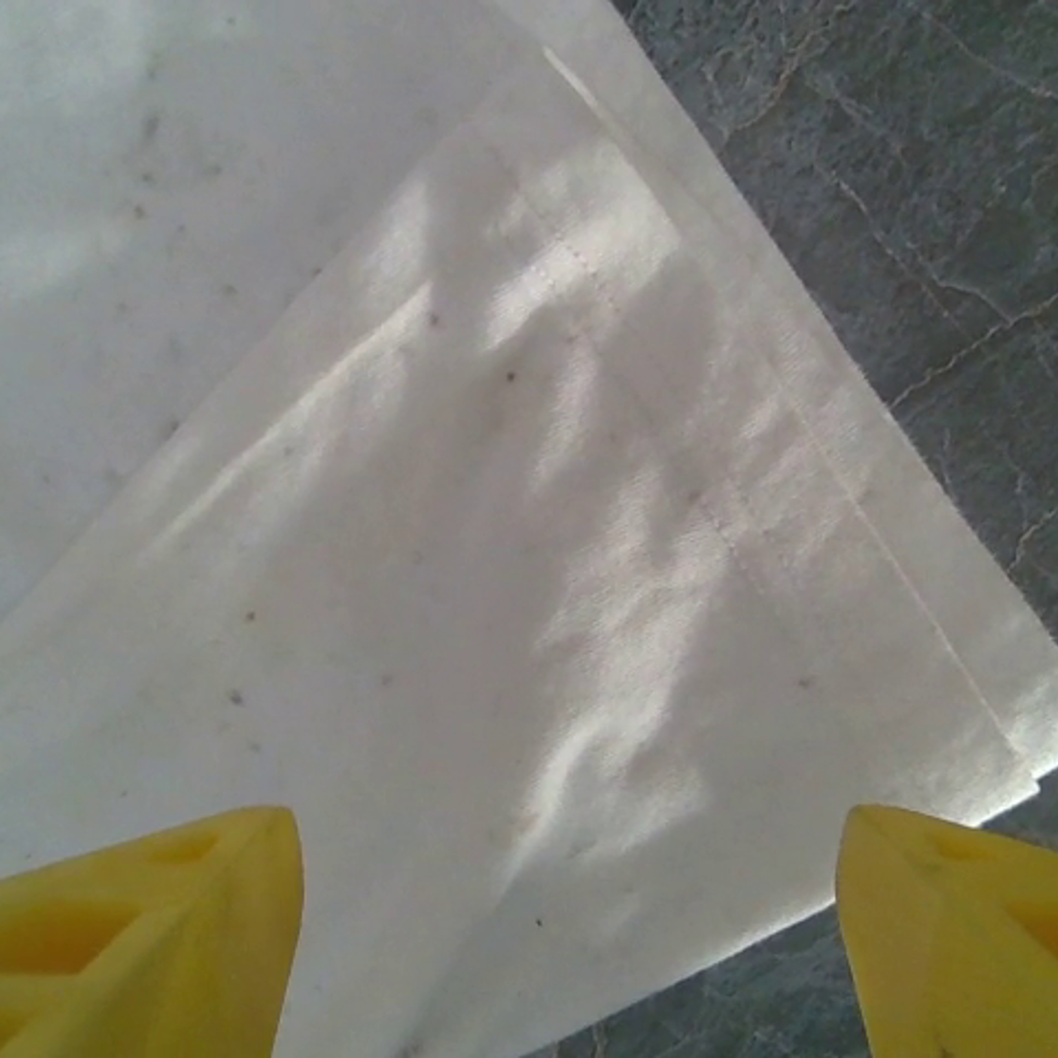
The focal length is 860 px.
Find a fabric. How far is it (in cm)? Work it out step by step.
Pixel: (545, 567)
Edge pixels: (112, 251), (605, 1013)
Span in the image = √((605 - 112)² + (1013 - 251)²) = 908 px
Physical span ≈ 15.8 cm
Distance = focal length × physical span / span in the image = 860 × 15.8 / 908 = 15.0 cm
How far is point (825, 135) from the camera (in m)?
0.131
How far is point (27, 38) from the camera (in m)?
0.138
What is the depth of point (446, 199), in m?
0.136
